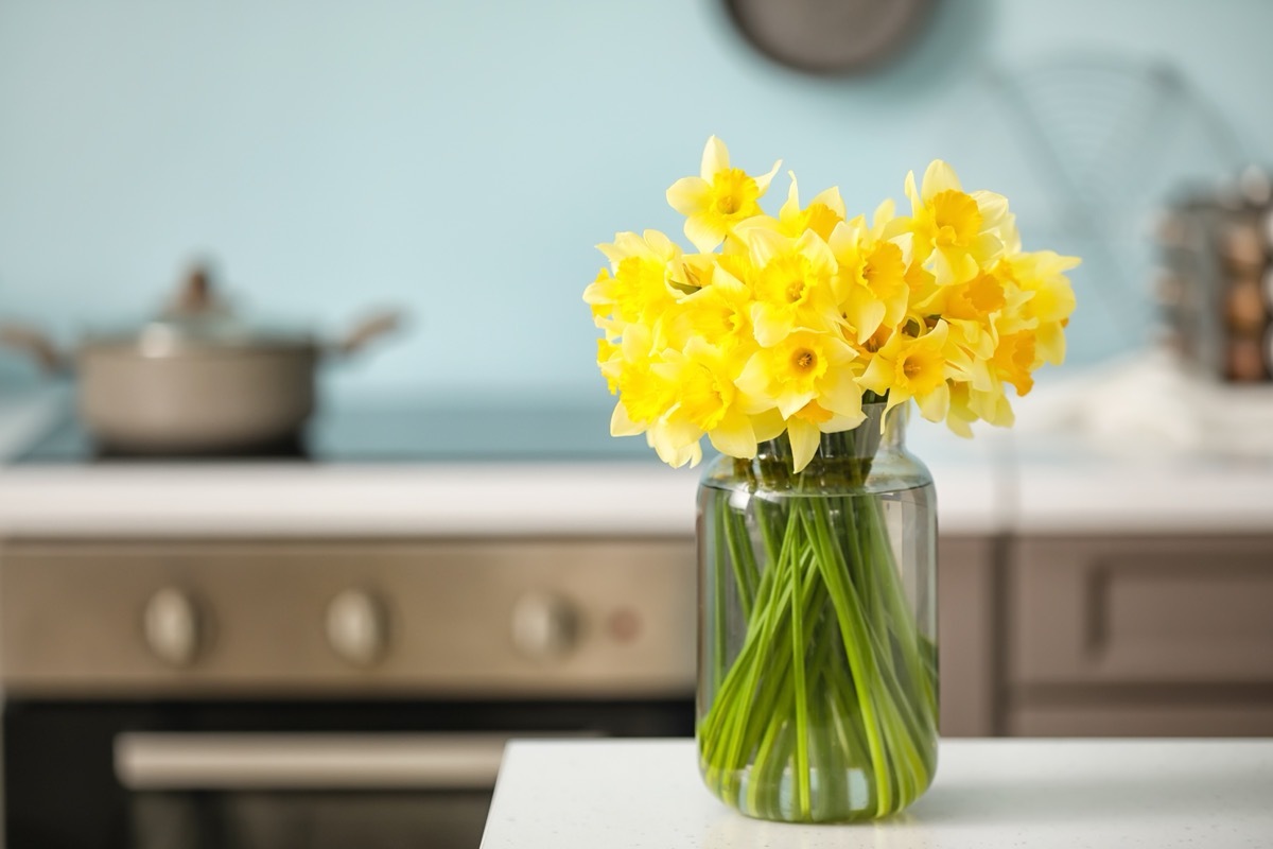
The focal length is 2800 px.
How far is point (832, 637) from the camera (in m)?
1.75
